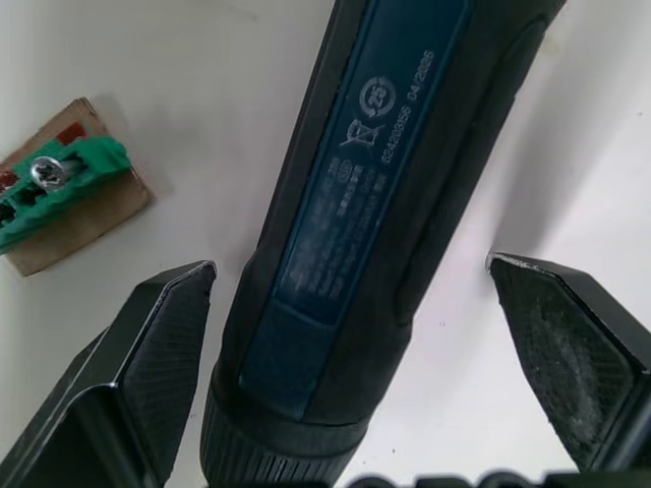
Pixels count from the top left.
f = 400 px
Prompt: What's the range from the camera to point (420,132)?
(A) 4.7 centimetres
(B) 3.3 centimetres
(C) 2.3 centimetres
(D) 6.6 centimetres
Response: D

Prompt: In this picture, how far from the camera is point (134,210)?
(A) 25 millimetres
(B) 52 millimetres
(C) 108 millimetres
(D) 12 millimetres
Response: C

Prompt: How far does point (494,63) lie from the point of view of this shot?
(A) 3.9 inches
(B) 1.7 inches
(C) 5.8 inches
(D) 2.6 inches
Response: D

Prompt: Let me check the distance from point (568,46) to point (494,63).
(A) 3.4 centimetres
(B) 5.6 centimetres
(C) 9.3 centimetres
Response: A

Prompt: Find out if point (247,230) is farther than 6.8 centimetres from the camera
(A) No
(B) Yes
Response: B

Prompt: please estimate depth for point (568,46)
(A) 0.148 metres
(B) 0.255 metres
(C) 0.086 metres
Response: C

